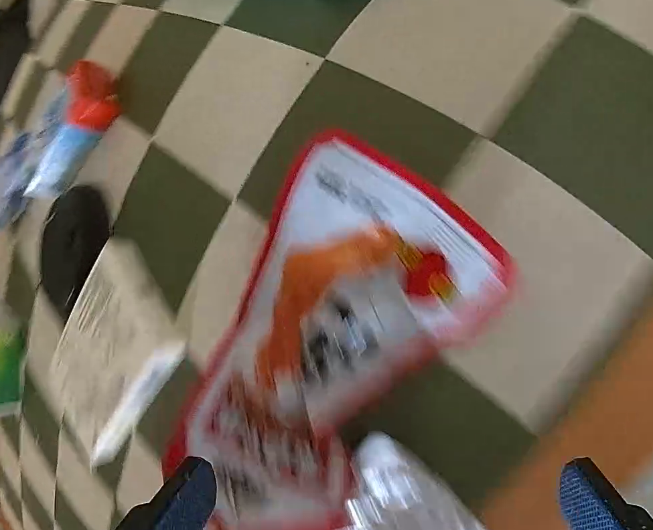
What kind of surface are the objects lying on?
A checkered surface

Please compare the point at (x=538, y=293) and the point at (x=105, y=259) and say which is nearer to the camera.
The point at (x=538, y=293)

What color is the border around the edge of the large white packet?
Red

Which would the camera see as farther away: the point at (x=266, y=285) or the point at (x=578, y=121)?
The point at (x=266, y=285)

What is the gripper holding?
Nothing

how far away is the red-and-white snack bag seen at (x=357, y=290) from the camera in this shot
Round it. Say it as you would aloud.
Sixteen centimetres

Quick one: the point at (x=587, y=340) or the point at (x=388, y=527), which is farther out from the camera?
The point at (x=388, y=527)

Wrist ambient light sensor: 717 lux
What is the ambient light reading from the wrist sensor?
717 lux

